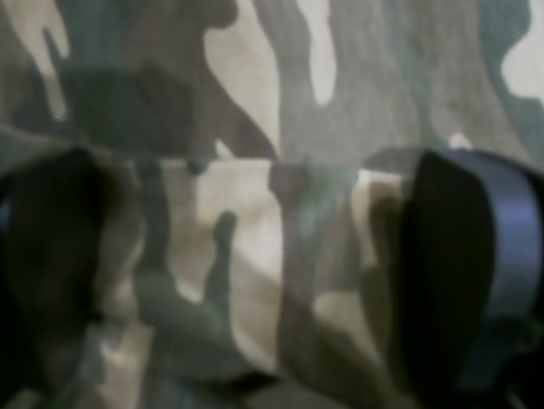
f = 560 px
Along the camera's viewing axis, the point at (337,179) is 110 mm out.
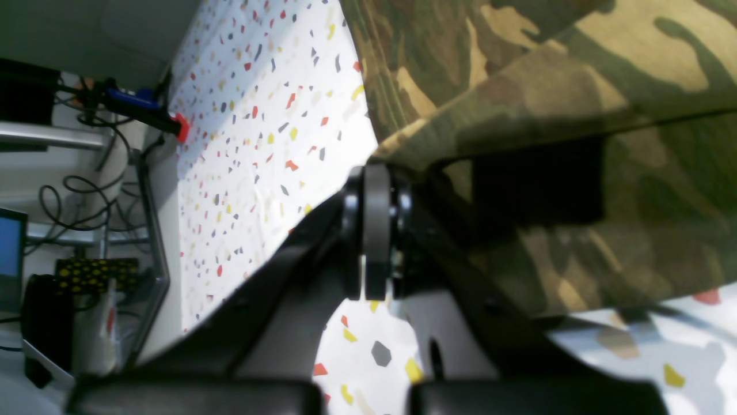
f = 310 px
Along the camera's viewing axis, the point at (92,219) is 766 mm out.
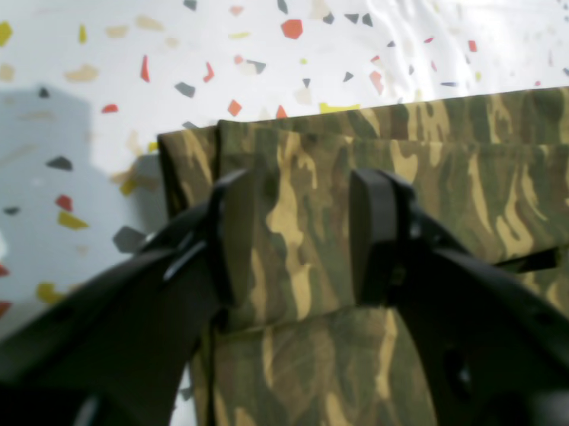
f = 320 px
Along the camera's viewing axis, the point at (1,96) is 162 mm out.
